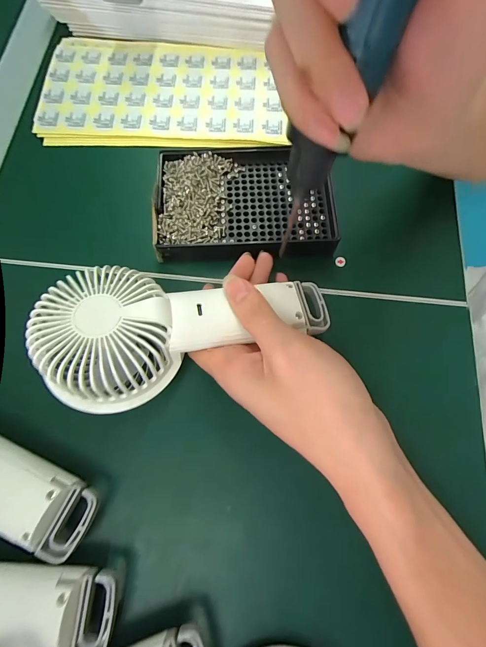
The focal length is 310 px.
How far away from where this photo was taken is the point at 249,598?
0.20m

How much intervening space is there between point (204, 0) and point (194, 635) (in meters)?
0.48

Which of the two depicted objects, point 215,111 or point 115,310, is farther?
point 215,111

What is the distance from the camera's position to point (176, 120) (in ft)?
0.94

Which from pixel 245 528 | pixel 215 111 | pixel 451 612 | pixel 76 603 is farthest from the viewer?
pixel 215 111

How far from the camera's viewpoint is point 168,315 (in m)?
0.19

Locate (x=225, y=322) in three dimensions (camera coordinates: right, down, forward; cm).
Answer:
(-1.1, -0.1, 19.5)

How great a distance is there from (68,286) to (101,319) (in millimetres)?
33

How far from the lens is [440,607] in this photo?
0.14m

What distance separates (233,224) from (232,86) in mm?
158

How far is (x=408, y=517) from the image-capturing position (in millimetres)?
140

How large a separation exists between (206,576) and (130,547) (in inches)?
2.04

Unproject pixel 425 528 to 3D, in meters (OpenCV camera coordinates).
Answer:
(0.083, 0.094, 0.143)

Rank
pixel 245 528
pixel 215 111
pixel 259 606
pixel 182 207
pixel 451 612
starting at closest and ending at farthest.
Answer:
pixel 451 612 < pixel 259 606 < pixel 245 528 < pixel 182 207 < pixel 215 111

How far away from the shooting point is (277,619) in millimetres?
189

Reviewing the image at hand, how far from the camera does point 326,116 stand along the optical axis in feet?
0.38

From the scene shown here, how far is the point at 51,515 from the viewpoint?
0.585 ft

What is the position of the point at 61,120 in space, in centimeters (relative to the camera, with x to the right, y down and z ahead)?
(-16.7, -18.7, 28.8)

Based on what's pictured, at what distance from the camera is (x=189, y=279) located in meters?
0.25

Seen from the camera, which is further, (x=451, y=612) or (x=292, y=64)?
(x=451, y=612)

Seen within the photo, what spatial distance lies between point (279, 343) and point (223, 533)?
0.15 m

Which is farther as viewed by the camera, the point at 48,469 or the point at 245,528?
the point at 245,528

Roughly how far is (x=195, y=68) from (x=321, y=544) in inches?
16.93
